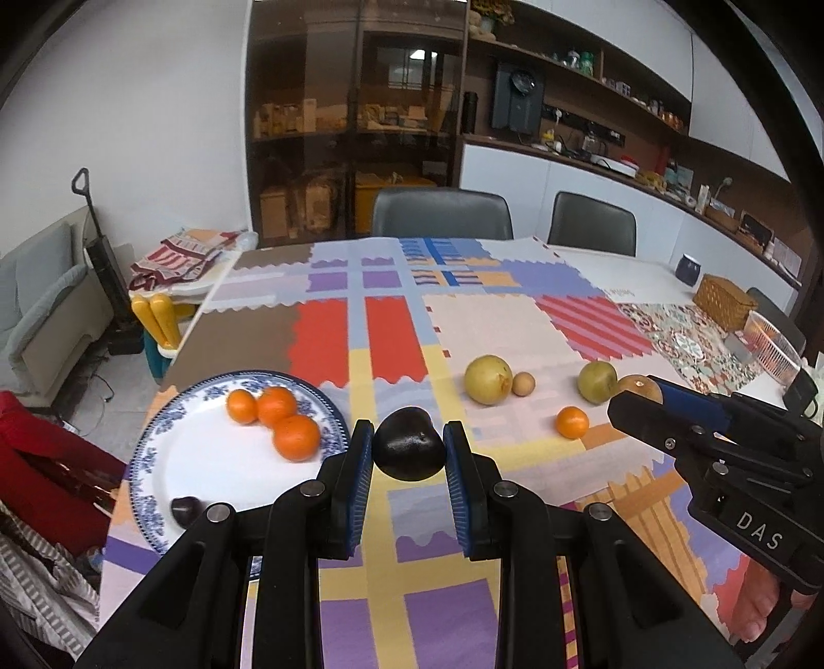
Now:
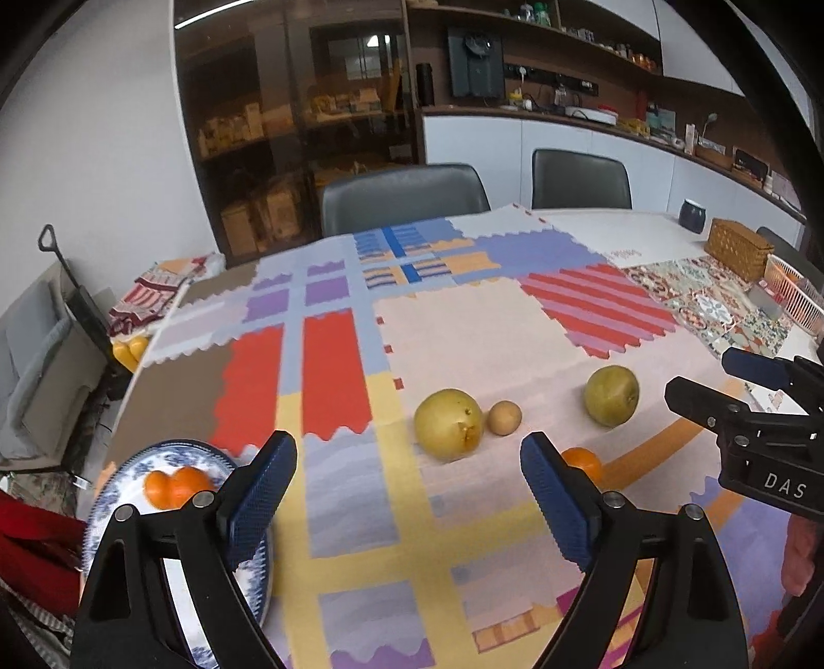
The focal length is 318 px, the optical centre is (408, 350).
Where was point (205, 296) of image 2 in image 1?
[263, 264]
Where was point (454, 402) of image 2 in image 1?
[496, 361]
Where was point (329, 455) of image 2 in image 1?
[395, 394]
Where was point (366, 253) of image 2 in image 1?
[411, 256]
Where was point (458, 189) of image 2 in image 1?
[489, 216]
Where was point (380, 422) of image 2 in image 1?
[434, 377]
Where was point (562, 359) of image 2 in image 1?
[563, 356]
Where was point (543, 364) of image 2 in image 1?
[549, 358]
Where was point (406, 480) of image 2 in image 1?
[454, 416]
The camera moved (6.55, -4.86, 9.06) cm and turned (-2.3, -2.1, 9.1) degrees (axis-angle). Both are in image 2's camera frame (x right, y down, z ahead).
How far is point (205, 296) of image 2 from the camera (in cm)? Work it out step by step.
Same point in image 1: (263, 264)
Lens distortion: too large to triangulate
Estimated depth ≈ 45.9 cm
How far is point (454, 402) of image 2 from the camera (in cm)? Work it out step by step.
Same point in image 1: (496, 361)
Lens distortion: small
Corrected for the turn = (496, 361) rotated by (2.3, 2.1, -9.1) degrees = (508, 333)
Parallax in y = 333 - 402 = -69 px
Pixels from centre = 333 - 350 = -17 px
Depth = (focal length * move down - pixels from centre * move ahead) / parallax = (318 * (-4.86) - (-17) * 9.06) / (-69) = (-1545.48 - (-154.02)) / (-69) = -1391.46 / (-69) = 20.2 cm
